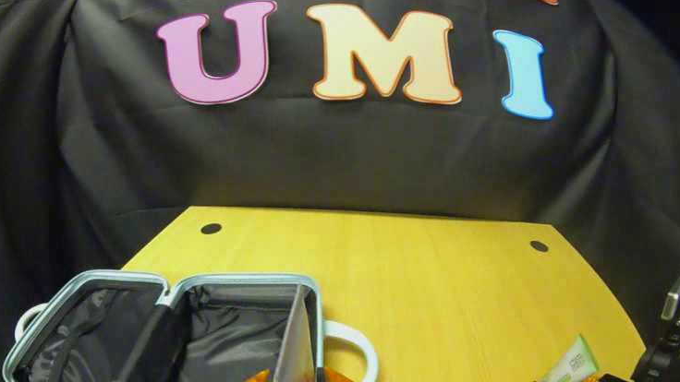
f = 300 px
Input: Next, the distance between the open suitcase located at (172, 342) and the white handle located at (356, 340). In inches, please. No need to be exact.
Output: 10
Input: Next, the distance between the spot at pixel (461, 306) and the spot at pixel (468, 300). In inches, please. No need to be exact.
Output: 1
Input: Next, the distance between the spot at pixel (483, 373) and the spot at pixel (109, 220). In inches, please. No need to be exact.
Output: 42
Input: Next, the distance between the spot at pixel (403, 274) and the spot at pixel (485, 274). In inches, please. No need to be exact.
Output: 7
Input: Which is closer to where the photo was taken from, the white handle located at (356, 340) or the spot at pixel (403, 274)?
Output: white handle located at (356, 340)
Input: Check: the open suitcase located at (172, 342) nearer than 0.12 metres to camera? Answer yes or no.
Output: No.
